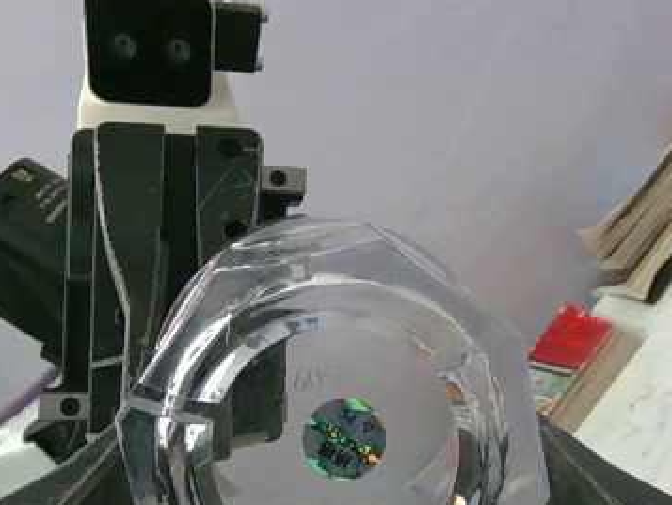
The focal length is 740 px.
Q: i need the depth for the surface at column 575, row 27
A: ~73 cm
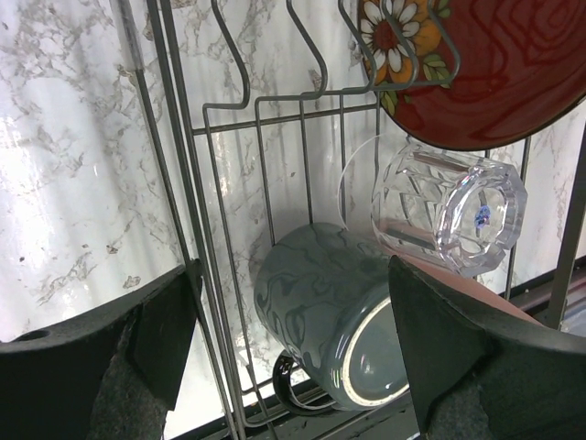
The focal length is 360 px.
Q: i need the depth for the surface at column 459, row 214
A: ~18 cm
